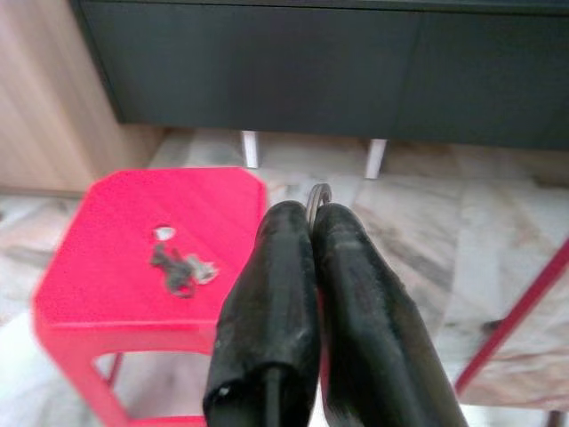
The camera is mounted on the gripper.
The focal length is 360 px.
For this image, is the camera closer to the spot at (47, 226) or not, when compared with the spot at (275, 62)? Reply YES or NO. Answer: NO
